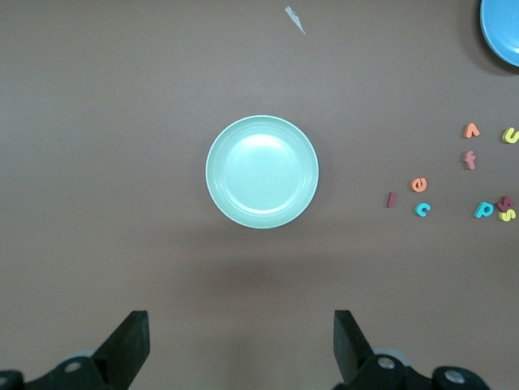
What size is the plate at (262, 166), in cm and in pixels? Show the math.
True span: about 19.6 cm
Edge pixels: (262, 115), (262, 227)
Span in pixels = 227 - 115 = 112 px
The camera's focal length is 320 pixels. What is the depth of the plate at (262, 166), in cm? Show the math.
Depth = focal length * true span / span in pixels = 320 * 19.6 / 112 = 56.0 cm
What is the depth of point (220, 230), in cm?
58.8
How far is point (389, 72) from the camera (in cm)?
54.6
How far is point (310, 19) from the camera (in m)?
0.535
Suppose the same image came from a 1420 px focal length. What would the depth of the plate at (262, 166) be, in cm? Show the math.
Depth = focal length * true span / span in pixels = 1420 * 19.6 / 112 = 248.5 cm
